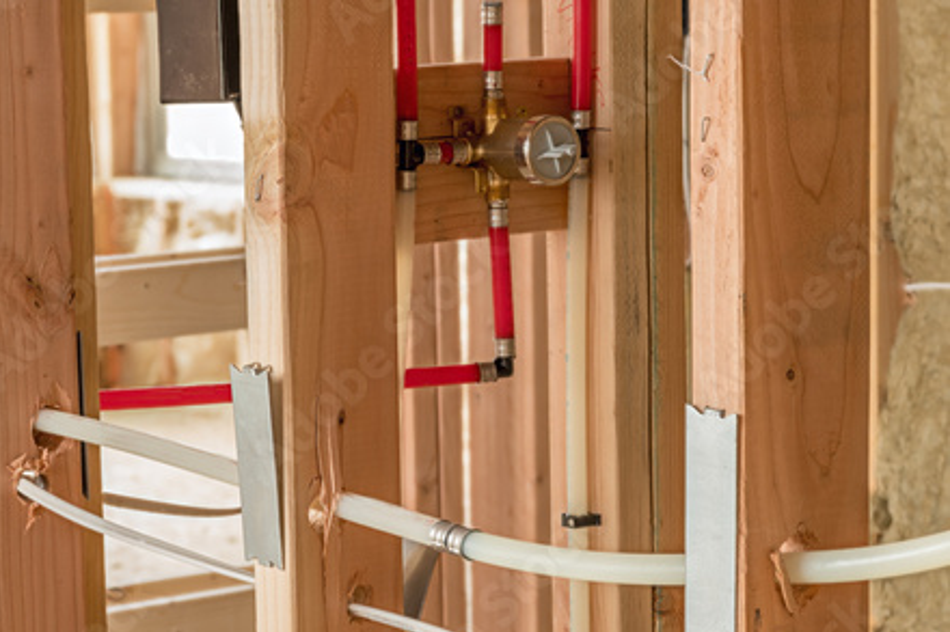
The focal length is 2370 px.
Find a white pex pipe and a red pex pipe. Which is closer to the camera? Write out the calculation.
White pex pipe: pixel (523, 551), depth ≈ 146.9 cm
Red pex pipe: pixel (225, 391), depth ≈ 207.1 cm
Compare the depths: 146.9 < 207.1
Closer to the camera: white pex pipe
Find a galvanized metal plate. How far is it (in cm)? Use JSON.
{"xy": [711, 529], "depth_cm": 138.7}
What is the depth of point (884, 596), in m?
2.256
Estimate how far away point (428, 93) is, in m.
1.871
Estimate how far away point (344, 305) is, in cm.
157.8
